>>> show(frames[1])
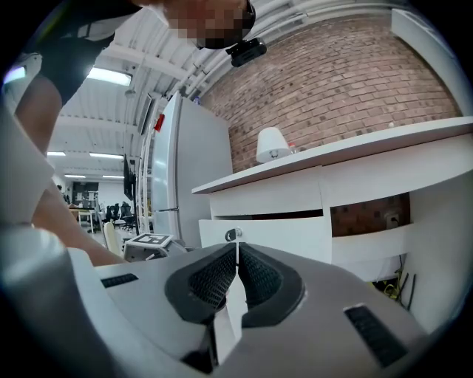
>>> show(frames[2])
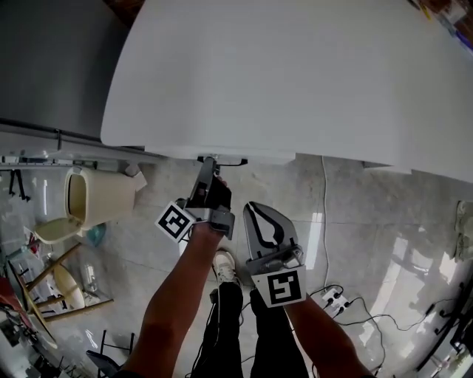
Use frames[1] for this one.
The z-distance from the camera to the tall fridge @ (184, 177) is 0.59 m.
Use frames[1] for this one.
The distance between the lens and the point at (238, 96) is 1.01 m.
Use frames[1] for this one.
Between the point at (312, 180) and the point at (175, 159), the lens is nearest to the point at (312, 180).
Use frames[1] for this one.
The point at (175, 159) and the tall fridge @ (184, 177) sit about 0.11 m from each other.
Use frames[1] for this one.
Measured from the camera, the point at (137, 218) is 1.73 m away.
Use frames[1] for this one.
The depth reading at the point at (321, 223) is 0.16 m.
